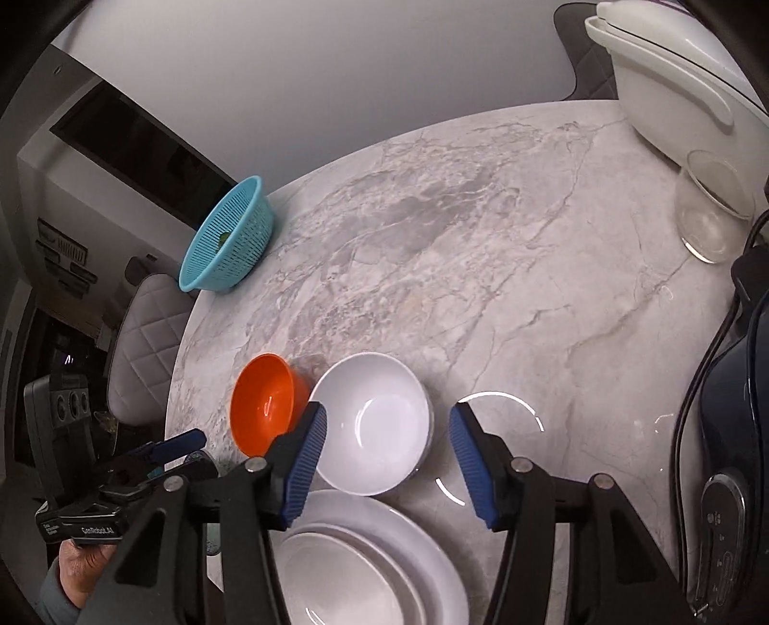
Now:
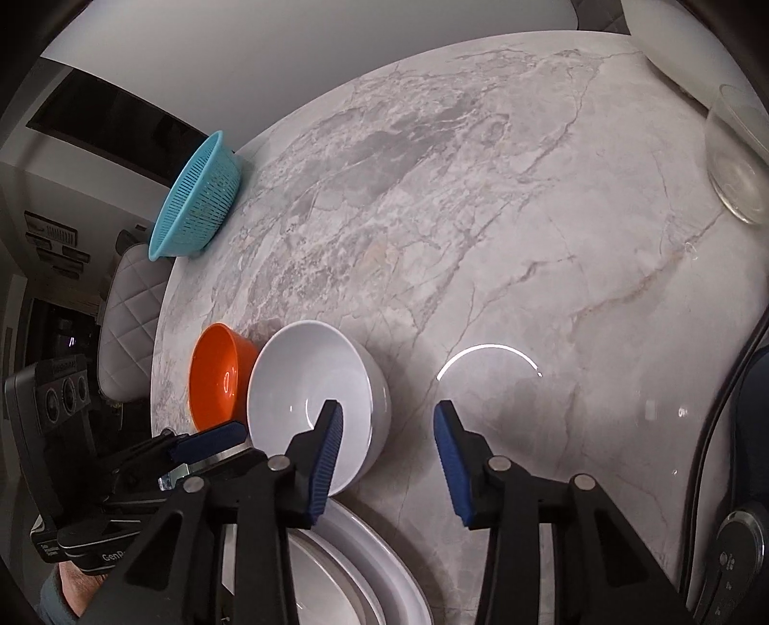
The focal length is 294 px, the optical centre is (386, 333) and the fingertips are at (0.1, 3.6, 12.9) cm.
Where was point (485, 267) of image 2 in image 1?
[502, 315]
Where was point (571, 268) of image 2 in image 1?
[566, 314]
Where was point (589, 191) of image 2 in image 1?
[581, 254]
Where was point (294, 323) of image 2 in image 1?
[354, 355]
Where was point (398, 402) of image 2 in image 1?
[435, 420]
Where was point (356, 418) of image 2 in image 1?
[402, 432]
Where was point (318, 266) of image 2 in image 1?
[361, 311]
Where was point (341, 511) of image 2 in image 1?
[386, 509]
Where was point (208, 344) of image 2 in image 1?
[253, 372]
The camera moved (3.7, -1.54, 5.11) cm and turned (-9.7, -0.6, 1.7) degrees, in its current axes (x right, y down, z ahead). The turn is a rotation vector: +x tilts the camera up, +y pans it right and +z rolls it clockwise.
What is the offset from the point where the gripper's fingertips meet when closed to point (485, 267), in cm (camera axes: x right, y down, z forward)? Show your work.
Same point in image 1: (502, 315)
Lens distortion: too large to triangulate
Estimated depth ≈ 18.0 cm
Right of the camera ≈ 6.4 cm
Down from the camera ≈ -4.3 cm
From the fingertips = (right, down, depth) − fingertips = (6.4, -4.3, 18.0) − (0.1, 3.6, 12.9) = (6.3, -7.9, 5.1) cm
Between the fingers? no
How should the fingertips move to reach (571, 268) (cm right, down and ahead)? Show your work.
Same point in image 1: (566, 314)
Lens distortion: too large to triangulate
Estimated depth ≈ 15.0 cm
Right of the camera ≈ 11.3 cm
Down from the camera ≈ -3.9 cm
From the fingertips = (right, down, depth) − fingertips = (11.3, -3.9, 15.0) − (0.1, 3.6, 12.9) = (11.2, -7.5, 2.1) cm
Between the fingers? no
